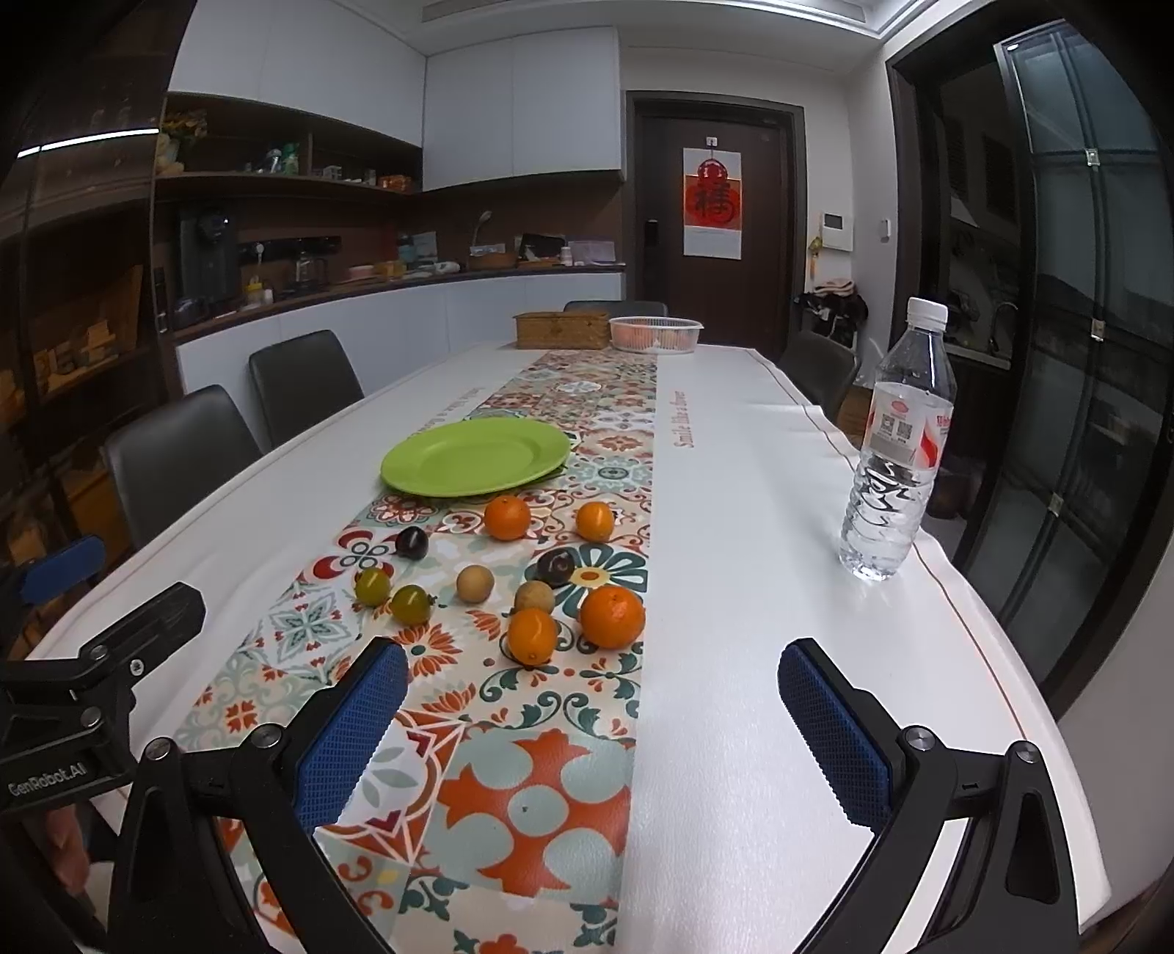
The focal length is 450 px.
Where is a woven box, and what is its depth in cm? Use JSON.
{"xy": [540, 329], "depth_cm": 118.8}
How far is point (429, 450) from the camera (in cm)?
53.4
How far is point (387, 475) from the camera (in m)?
0.450
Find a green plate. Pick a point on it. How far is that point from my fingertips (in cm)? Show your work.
Where the fingertips would meet: at (597, 630), depth ≈ 12.9 cm
Green plate: at (483, 455), depth ≈ 52.8 cm
Ahead = object depth - fingertip depth = 52.8 - 12.9 = 39.9 cm
Right of the fingertips ≈ -13.3 cm
Down from the fingertips ≈ -9.6 cm
Straight-line distance = sqrt(ahead^2 + right^2 + down^2) = sqrt(39.9^2 + (-13.3)^2 + (-9.6)^2) = 43.1 cm
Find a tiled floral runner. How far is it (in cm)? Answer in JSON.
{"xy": [483, 829], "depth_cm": 16.6}
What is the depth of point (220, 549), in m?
0.358
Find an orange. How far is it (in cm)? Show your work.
Position in the image: (609, 614)
Opposite edges: (579, 617), (644, 617)
Span in the image = 644 - 579 = 65 px
True span ≈ 3.9 cm
Distance = focal length * true span / span in the image = 450 * 3.9 / 65 = 27.0 cm
